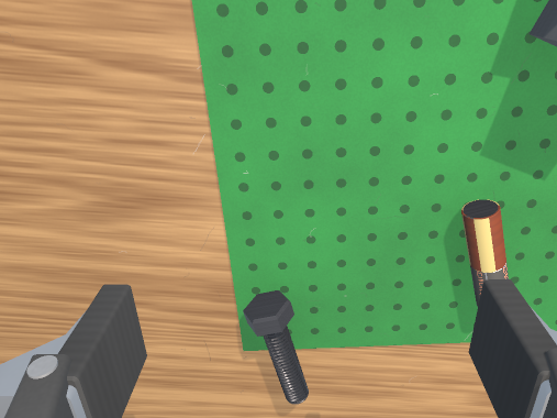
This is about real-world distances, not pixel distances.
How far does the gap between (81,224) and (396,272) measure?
136 millimetres

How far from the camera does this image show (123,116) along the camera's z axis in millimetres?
164

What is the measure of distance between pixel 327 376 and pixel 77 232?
0.458ft

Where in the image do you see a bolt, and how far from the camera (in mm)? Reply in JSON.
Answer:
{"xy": [271, 323], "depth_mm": 182}

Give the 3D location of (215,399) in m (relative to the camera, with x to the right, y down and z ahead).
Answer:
(-0.033, 0.102, 0.237)

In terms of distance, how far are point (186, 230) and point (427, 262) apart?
105 millimetres

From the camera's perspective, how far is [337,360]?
8.65 inches

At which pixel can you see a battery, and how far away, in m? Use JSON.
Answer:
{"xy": [485, 242], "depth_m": 0.165}

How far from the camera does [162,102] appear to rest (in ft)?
0.526

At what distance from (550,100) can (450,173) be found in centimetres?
4.3

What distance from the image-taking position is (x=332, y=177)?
6.69 inches

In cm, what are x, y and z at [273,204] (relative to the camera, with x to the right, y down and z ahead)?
(-0.2, -0.2, 17.7)

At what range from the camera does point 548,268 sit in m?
0.186

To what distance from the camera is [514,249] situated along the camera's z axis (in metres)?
0.182

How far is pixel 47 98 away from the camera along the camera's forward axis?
0.162m

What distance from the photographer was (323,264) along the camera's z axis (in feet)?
0.623
